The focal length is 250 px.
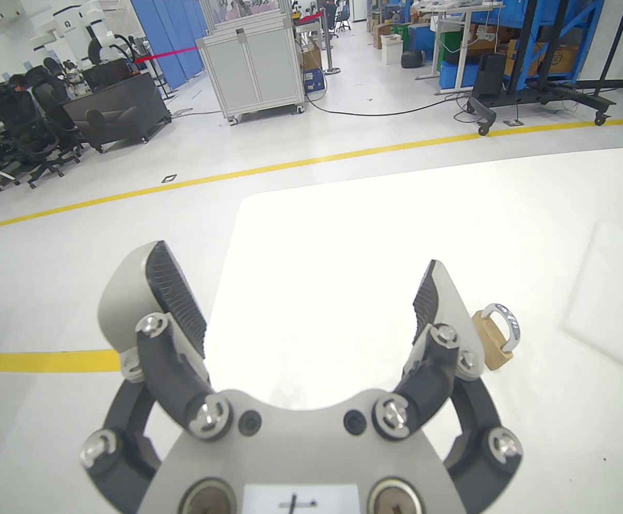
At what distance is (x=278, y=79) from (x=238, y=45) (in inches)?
18.93

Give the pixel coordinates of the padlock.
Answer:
(494, 339)

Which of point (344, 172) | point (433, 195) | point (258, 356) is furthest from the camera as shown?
point (344, 172)

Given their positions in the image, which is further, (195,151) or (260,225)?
(195,151)

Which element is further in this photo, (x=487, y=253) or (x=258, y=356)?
(x=487, y=253)

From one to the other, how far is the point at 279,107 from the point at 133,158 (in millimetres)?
1788

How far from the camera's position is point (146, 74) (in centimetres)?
284.7

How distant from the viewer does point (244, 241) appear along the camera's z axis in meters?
0.388

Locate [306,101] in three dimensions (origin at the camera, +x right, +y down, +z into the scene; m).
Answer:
(-0.058, -1.917, 2.972)

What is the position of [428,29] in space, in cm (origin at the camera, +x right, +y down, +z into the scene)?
(150.3, -290.0, 293.2)

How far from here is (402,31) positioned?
3.308m

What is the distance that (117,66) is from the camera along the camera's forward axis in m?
2.551

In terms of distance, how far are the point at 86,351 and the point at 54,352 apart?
0.211 m

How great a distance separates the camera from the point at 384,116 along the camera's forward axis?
225.0 cm

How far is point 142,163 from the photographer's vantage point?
2504 millimetres

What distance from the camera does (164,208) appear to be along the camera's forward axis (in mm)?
1822

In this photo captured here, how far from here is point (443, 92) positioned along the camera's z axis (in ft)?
7.817

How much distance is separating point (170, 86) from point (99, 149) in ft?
8.473
